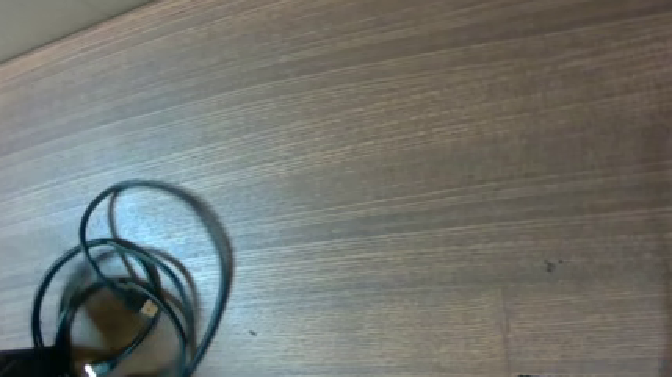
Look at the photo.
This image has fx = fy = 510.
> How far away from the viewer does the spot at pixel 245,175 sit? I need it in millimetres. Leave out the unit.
408
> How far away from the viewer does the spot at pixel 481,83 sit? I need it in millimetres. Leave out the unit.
365
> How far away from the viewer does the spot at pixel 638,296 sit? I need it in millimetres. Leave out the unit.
329
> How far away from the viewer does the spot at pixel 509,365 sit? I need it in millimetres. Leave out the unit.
344
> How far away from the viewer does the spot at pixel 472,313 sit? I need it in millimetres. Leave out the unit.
353
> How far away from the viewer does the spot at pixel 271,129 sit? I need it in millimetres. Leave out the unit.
405
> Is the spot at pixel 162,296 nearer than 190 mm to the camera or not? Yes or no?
no
